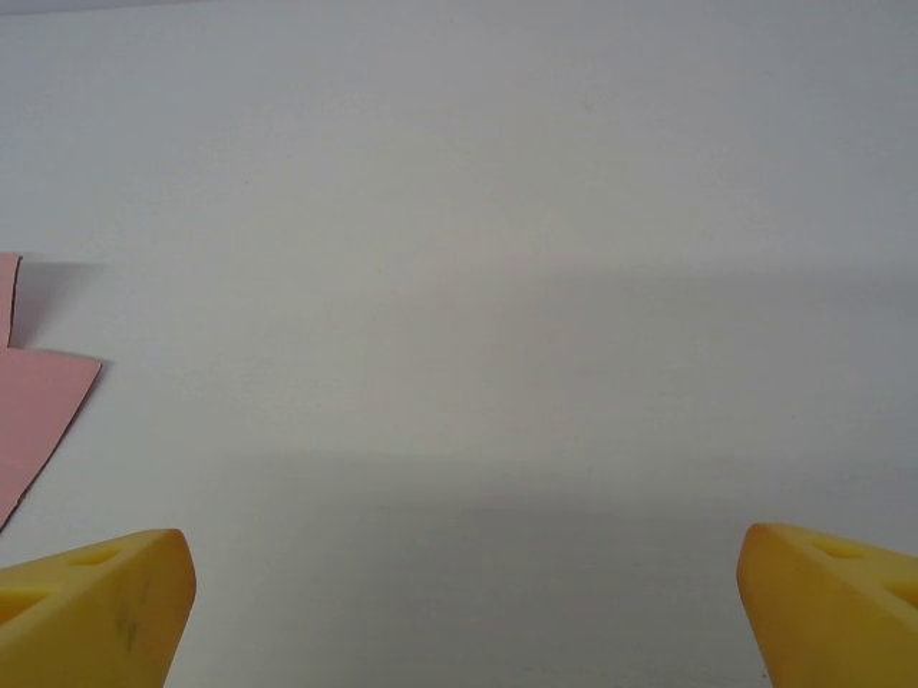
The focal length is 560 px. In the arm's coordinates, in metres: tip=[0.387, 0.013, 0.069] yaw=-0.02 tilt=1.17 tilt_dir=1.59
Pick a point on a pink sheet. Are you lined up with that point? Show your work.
Pink sheet: pixel (36, 409)
Where the gripper would land if lowered vertically: (487, 634)
Error right in the image ≈ -0.149 m
Error up in the image ≈ 0.072 m
Image right, in the arm's axes = (cos(yaw), sin(yaw)) = (cos(-0.02), sin(-0.02)) = (1.000, -0.020)
Image up, in the arm's axes = (-sin(yaw), cos(yaw)) = (0.020, 1.000)
Move = error right × image right + error up × image up = -0.149 × (1.000, -0.020) + 0.072 × (0.020, 1.000) = (-0.148, 0.075) m
Goal = tip + move = (0.387, 0.013) + (-0.148, 0.075) = (0.239, 0.088) m
Distance to move = √((-0.148)² + 0.075²) = 0.166 m
Lined up (within 0.02 m)? 0.166 ≥ 0.02, so no
